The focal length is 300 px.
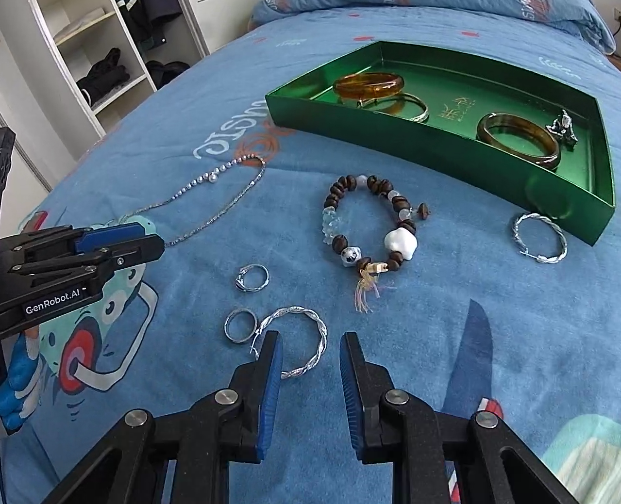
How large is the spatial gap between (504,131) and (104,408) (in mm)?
381

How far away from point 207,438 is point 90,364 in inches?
7.63

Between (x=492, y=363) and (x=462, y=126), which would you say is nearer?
(x=492, y=363)

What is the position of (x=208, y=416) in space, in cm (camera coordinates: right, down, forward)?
(-2.7, 4.3, 6.6)

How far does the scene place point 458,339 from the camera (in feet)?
0.40

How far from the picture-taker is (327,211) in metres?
0.18

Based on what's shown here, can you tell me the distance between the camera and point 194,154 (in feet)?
0.96

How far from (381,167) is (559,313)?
5.99 inches

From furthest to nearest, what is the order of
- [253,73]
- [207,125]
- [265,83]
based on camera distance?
1. [253,73]
2. [265,83]
3. [207,125]

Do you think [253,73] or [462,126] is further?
[253,73]

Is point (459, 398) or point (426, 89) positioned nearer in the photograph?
point (459, 398)

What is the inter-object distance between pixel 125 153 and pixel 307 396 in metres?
0.46

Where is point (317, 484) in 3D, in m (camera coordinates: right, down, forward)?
(0.003, 0.102, 0.102)

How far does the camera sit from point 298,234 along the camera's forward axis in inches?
7.40

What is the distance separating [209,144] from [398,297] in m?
0.26

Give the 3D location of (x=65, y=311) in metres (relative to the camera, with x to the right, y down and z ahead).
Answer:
(-0.124, 0.029, 0.111)

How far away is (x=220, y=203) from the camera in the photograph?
0.758 ft

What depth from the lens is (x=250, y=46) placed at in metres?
0.67

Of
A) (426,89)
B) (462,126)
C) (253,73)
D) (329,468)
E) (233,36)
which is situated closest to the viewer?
(329,468)

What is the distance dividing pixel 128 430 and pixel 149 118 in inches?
23.49

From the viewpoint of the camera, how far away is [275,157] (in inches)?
9.67

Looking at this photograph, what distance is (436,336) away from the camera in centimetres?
12.7

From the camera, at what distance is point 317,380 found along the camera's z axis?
131 mm
